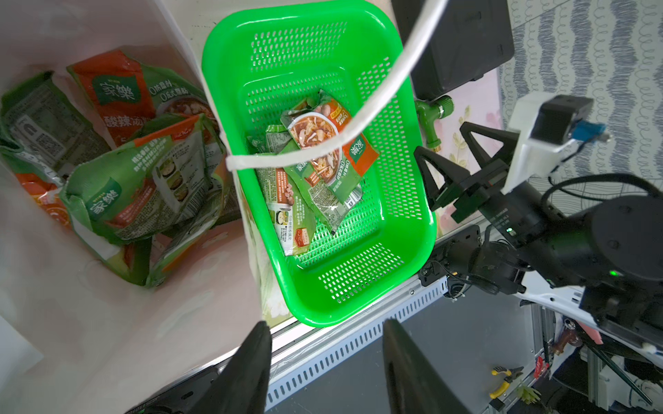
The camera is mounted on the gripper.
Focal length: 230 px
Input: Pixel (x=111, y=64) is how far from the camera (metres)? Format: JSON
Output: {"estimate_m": 0.217}
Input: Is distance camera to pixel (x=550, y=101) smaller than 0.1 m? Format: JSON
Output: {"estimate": false}
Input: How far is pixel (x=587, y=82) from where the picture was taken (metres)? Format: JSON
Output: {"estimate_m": 0.488}
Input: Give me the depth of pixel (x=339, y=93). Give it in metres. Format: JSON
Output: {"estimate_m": 0.395}
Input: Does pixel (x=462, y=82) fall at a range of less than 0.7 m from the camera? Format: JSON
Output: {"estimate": true}
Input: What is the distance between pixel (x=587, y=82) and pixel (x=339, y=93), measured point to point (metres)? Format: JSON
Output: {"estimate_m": 0.538}
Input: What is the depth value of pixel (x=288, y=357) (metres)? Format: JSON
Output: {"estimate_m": 0.408}
